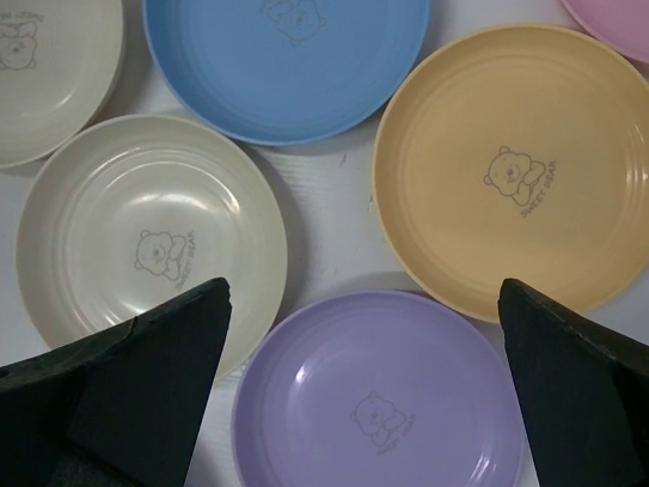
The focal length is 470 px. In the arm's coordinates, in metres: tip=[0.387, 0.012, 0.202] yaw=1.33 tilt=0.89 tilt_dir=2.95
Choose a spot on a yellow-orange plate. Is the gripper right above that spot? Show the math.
Yellow-orange plate: pixel (525, 174)
Spot straight below the gripper: (393, 259)
Error right in the picture ≈ 0.092 m
Error up in the picture ≈ 0.060 m
Picture right, in the arm's axes = (cos(yaw), sin(yaw)) = (cos(1.33), sin(1.33)) = (0.238, 0.971)
Picture up, in the arm's axes = (-sin(yaw), cos(yaw)) = (-0.971, 0.238)
Move = error right × picture right + error up × picture up = 0.092 × (0.238, 0.971) + 0.060 × (-0.971, 0.238) = (-0.036, 0.104) m
Goal = tip + move = (0.387, 0.012) + (-0.036, 0.104) = (0.351, 0.116) m
Distance to move = √((-0.036)² + 0.104²) = 0.110 m
Lined up (within 0.02 m)? 0.110 ≥ 0.02, so no
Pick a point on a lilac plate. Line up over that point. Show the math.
Lilac plate: pixel (381, 413)
Spot straight below the gripper: (393, 259)
Error right in the picture ≈ -0.008 m
Error up in the picture ≈ -0.109 m
Picture right, in the arm's axes = (cos(yaw), sin(yaw)) = (cos(1.33), sin(1.33)) = (0.238, 0.971)
Picture up, in the arm's axes = (-sin(yaw), cos(yaw)) = (-0.971, 0.238)
Move = error right × picture right + error up × picture up = -0.008 × (0.238, 0.971) + (-0.109) × (-0.971, 0.238) = (0.104, -0.034) m
Goal = tip + move = (0.387, 0.012) + (0.104, -0.034) = (0.491, -0.022) m
Distance to move = √(0.104² + (-0.034)²) = 0.109 m
Lined up before the move (within 0.02 m)? 0.109 ≥ 0.02, so no
